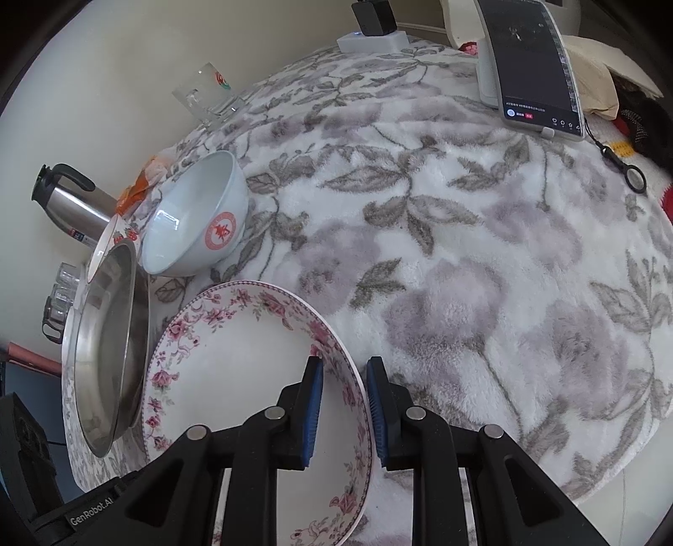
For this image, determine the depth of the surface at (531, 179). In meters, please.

0.124 meters

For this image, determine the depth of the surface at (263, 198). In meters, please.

0.207 meters

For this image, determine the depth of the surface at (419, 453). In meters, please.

0.061 meters

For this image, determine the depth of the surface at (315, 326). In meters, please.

0.121 meters

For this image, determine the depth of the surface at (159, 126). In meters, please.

0.383 meters

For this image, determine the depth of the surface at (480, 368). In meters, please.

0.109 meters

